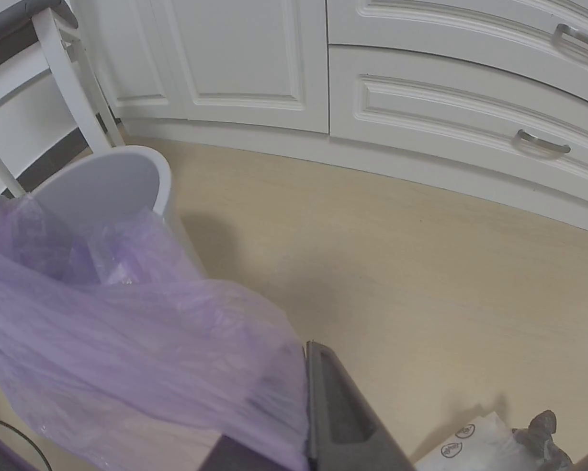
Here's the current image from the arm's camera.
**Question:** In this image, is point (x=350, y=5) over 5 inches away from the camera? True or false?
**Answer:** true

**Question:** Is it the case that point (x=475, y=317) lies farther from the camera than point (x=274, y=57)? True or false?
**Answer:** false

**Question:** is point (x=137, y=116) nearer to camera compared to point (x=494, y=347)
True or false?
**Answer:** false

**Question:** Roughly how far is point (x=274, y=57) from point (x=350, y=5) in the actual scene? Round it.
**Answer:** 7 inches

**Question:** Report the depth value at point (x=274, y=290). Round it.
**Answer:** 15 inches

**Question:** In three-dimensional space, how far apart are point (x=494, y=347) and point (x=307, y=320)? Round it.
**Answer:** 11 inches

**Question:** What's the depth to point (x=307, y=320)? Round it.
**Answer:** 13 inches

